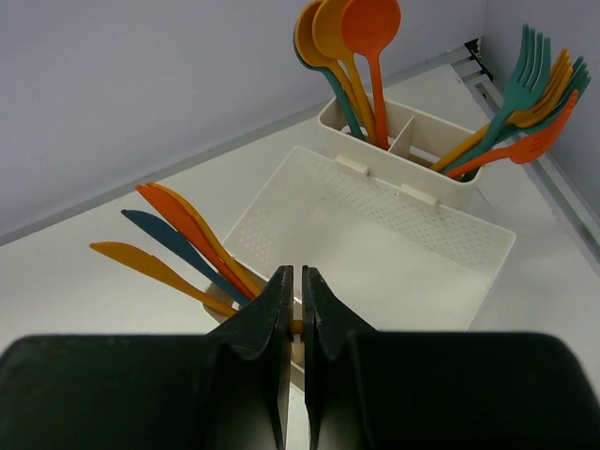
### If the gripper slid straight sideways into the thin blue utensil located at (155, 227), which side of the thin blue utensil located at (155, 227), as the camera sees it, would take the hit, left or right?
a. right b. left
a

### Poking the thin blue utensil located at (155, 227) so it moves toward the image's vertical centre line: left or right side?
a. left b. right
a

